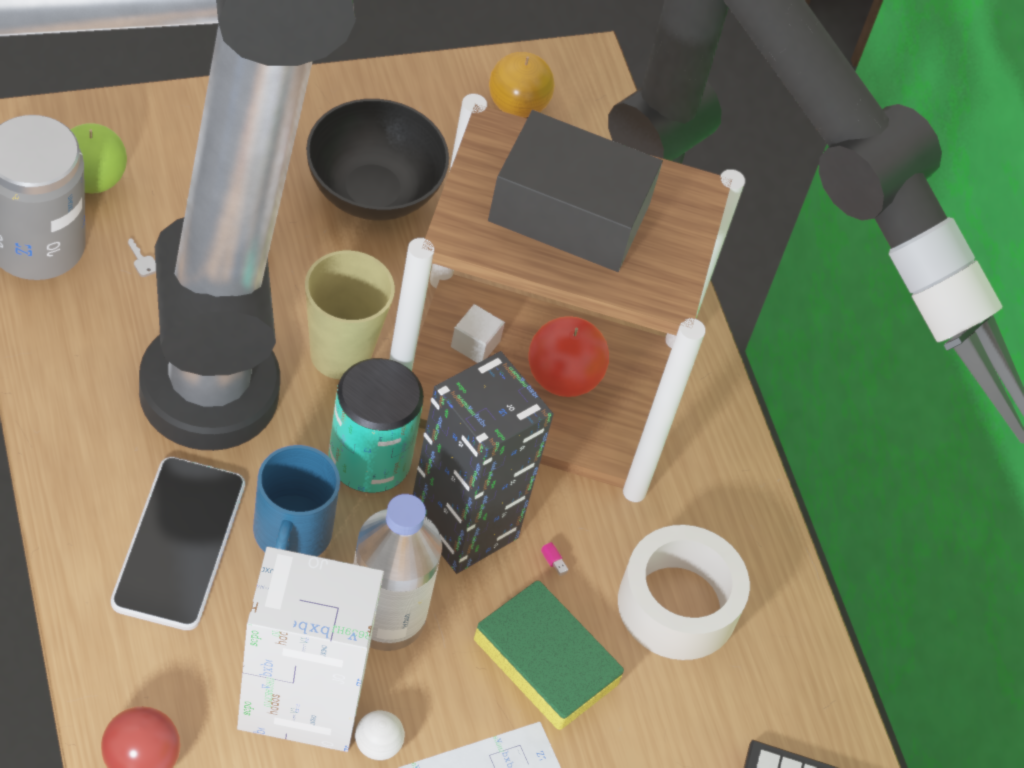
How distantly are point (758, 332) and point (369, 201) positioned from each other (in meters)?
0.897

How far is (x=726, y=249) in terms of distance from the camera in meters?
3.083

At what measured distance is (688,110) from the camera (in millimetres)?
2053

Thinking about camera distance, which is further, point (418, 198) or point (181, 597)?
point (418, 198)

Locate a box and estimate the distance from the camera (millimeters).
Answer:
(307,648), 1717 millimeters

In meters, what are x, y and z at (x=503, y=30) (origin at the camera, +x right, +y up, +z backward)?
(-0.012, 0.508, -3.252)

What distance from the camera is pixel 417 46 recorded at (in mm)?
3212

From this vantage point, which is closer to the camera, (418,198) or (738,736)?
(738,736)

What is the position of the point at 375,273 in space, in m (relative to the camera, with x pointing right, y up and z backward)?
(-0.122, 0.098, -2.014)

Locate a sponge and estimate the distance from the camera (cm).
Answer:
[548, 654], 189.8 cm

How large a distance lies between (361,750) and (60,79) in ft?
4.990

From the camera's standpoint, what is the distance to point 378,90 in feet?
7.406

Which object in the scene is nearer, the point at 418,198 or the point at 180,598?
the point at 180,598

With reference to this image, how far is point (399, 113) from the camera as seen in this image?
7.174 ft

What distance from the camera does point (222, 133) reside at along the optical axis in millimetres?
1692

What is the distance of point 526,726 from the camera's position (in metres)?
1.889

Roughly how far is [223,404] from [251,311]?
15.6cm

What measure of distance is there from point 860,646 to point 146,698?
1165mm

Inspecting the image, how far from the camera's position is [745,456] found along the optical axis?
6.799ft
